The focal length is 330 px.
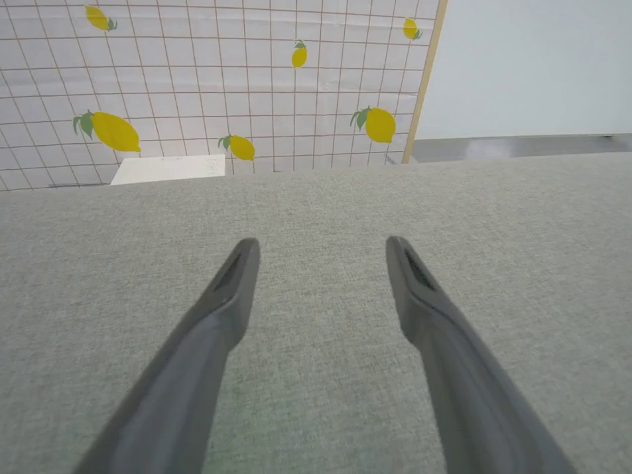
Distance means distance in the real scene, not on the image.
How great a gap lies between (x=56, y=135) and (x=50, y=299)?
686 millimetres

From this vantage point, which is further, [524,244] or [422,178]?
[422,178]

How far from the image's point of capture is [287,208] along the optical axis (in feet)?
0.73

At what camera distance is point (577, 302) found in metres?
0.16

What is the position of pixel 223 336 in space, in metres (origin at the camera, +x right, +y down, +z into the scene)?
(-0.023, 0.025, 0.081)

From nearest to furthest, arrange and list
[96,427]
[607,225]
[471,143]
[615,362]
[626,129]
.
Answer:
[96,427] < [615,362] < [607,225] < [471,143] < [626,129]

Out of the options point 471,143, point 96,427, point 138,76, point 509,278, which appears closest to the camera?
point 96,427

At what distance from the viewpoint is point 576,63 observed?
3.289 feet

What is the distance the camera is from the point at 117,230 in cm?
19.3

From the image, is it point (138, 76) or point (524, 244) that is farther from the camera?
point (138, 76)

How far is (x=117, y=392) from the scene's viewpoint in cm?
11.8

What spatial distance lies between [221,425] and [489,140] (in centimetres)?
126.5

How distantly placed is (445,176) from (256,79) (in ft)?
1.74

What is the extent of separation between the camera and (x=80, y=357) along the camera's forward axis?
12.7 cm

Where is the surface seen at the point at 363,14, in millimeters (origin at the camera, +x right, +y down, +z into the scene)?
(95, -447, 624)

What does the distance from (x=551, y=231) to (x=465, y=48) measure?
2.976 feet

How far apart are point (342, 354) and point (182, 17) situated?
0.67 m

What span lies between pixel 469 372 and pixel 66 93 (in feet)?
2.62

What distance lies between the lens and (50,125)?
623 millimetres

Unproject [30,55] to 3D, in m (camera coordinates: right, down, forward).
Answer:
(-0.516, -0.328, 0.538)

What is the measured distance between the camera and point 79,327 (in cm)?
13.7

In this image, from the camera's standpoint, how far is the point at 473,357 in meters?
0.07

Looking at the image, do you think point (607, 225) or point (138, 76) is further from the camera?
point (138, 76)
